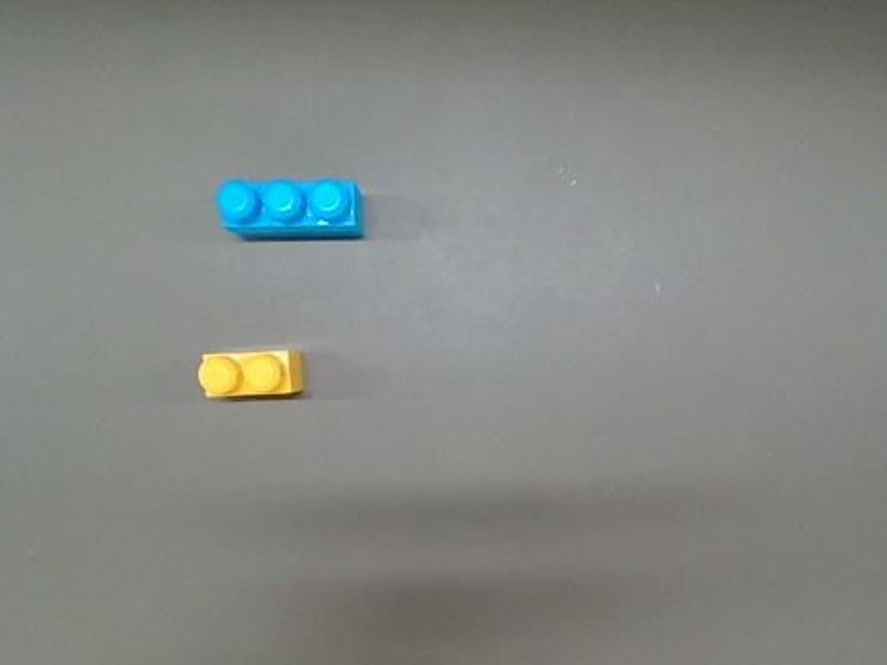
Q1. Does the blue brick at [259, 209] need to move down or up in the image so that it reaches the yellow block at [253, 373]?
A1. Down.

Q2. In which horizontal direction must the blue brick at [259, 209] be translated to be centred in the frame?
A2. Right.

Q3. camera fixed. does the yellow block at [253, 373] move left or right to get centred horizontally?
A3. Right.

